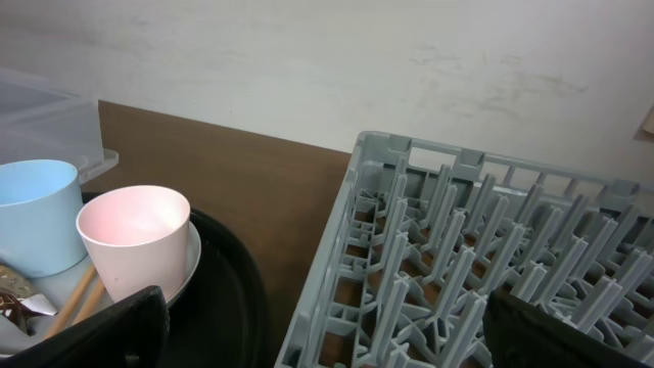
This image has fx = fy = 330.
Ignoring sideways offset, the small pink cup is ahead of the fingertips along the approach axis by 6.6 inches.
Measured sideways from the fingers, the position of the small pink cup is 6.4 inches to the left.
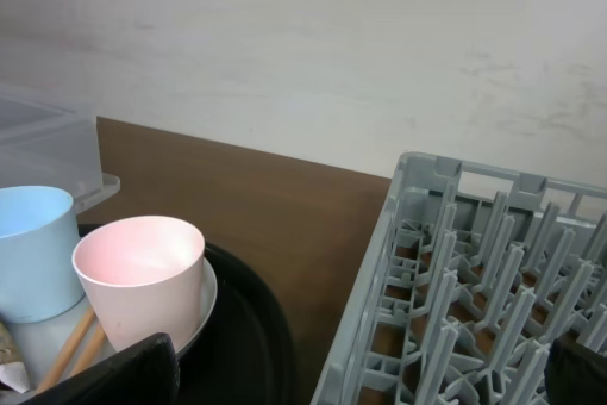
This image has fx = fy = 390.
Ignoring sideways offset, the small pink cup is ahead of the fingertips along the approach axis by 6.6 inches.
Measured sideways from the fingers, the position of the small pink cup is 6.4 inches to the left.
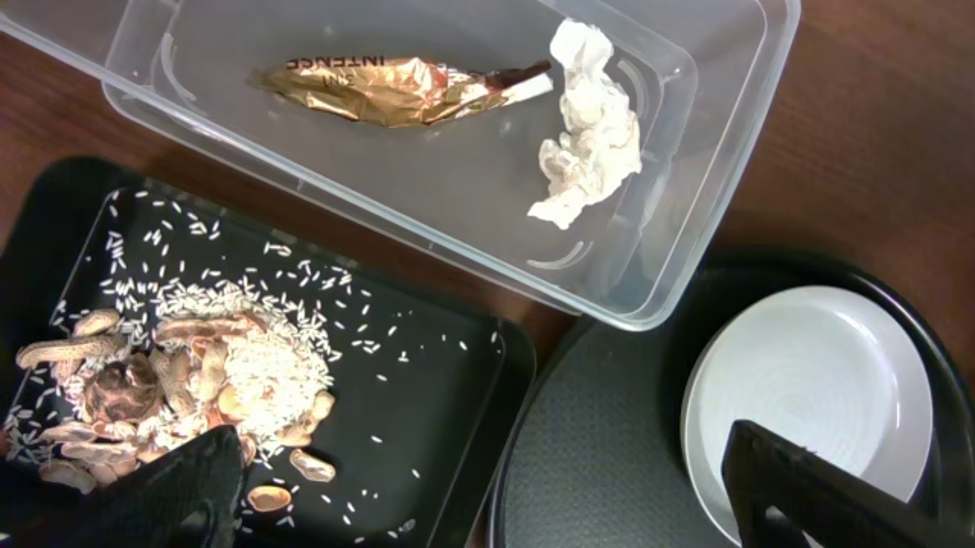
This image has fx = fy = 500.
Ignoring sideways offset, the small black tray at pixel column 437, row 413 is ahead of the fingertips along the approach axis by 6.7 inches.
Measured sideways from the fingers, the position of the wrapper is 2.1 inches to the left.
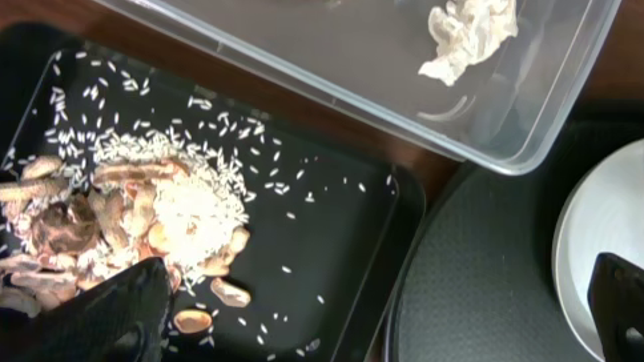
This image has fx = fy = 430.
Ignoring sideways offset, the small black tray at pixel column 343, row 245 is ahead of the fingertips along the approach axis by 6.7 inches.
Measured sideways from the fingers, the position of the small black tray at pixel column 343, row 245 is 1.1 inches to the left.
